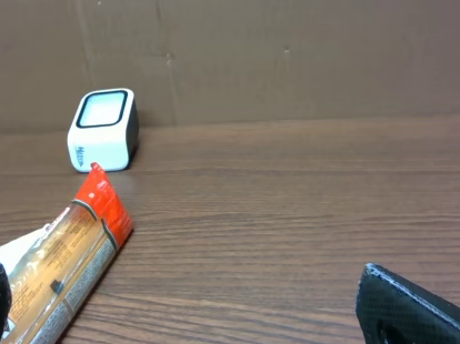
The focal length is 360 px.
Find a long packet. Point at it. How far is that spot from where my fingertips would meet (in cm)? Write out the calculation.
Where the fingertips would meet: pixel (180, 283), depth ≈ 9.5 cm
Long packet: pixel (62, 265), depth ≈ 30.3 cm
Forward = object depth − fingertip depth = 30.3 − 9.5 = 20.8 cm
Right of the fingertips ≈ -10.0 cm
Down from the fingertips ≈ 6.2 cm
Distance = √(forward² + right² + down²) = √(20.8² + (-10.0)² + 6.2²) = 23.9 cm
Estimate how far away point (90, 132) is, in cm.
52.3
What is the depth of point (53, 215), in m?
0.455
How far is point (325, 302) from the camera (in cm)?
28.9
